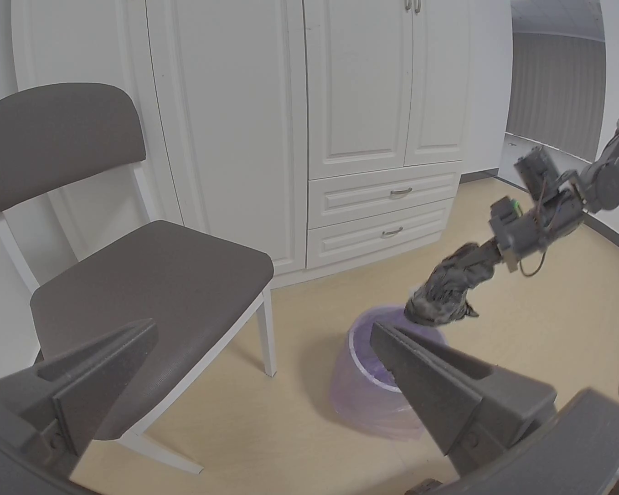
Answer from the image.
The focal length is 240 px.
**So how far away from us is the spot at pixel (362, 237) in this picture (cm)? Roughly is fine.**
Around 96 centimetres.

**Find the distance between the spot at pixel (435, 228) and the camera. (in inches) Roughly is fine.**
About 45 inches from the camera.

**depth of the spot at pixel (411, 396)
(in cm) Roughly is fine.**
8 centimetres or so.

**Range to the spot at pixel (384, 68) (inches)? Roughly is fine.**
I'd estimate 24 inches.

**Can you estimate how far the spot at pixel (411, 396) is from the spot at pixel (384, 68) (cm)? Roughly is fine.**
82 centimetres

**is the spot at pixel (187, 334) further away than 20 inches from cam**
no

